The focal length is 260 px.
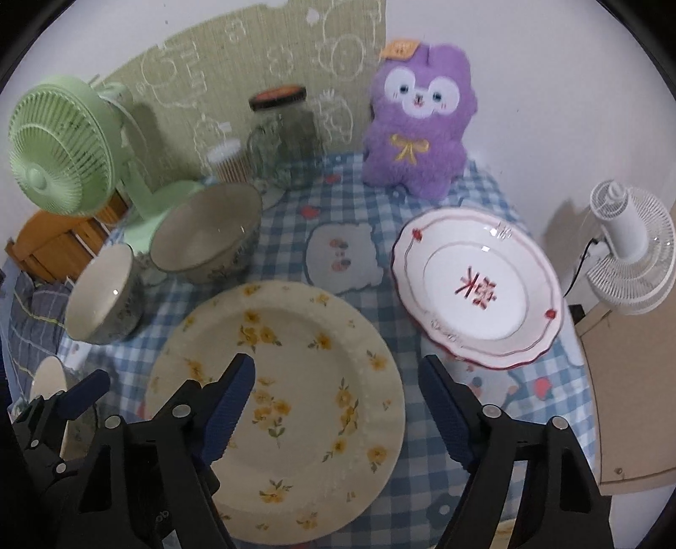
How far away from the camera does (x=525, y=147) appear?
12.92 inches

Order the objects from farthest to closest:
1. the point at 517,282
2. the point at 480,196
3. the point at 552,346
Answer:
the point at 480,196
the point at 517,282
the point at 552,346

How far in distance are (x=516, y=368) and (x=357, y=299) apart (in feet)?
0.534

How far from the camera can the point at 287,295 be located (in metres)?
0.208

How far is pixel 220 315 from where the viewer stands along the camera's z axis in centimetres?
20.7

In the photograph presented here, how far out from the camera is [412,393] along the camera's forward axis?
0.185 m

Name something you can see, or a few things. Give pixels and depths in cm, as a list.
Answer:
- small table [486,203]: 29.7 cm
- big yellow-flowered plate [296,380]: 19.2 cm
- purple plush toy [418,123]: 23.9 cm

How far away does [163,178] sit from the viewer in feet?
1.275

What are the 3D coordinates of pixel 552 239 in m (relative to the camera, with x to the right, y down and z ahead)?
(0.586, -0.137, 0.515)

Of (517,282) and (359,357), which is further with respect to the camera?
(517,282)

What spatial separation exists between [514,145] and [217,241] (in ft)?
1.640

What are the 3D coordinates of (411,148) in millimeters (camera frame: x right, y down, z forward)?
(87, -164, 261)

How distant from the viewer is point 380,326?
221 millimetres

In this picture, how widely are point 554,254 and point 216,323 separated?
2.762 ft

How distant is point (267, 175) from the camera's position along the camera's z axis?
0.322m

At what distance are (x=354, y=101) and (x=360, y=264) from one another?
25.4 centimetres

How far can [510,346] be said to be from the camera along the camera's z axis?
0.570ft

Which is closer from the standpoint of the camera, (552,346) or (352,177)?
(552,346)
